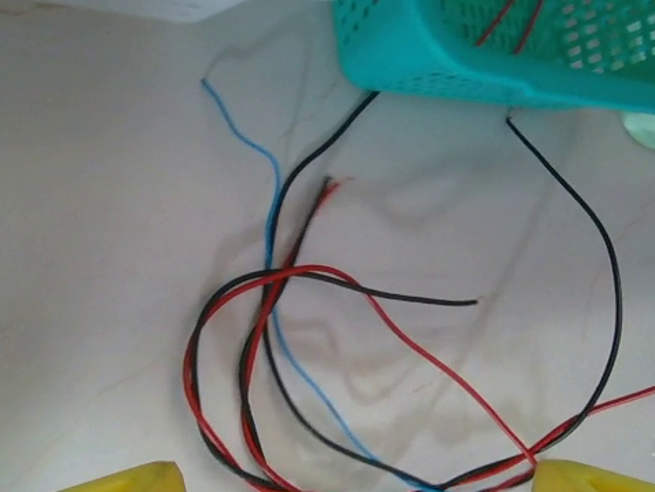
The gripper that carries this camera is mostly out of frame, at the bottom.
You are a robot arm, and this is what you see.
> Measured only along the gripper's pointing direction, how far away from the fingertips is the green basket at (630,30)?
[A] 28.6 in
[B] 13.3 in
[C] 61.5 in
B
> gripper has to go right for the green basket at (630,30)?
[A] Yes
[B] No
A
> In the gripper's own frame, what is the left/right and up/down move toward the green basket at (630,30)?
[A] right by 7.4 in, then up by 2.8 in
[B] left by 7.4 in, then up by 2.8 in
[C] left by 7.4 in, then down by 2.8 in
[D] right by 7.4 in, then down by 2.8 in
A
